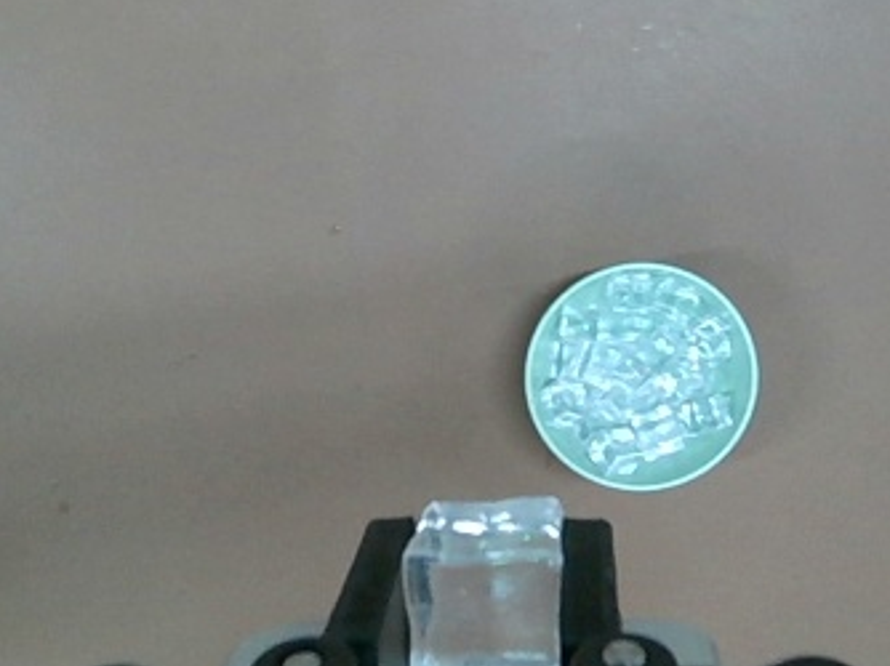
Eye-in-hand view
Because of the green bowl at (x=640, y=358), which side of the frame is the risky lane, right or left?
right
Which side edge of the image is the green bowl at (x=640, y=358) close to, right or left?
right
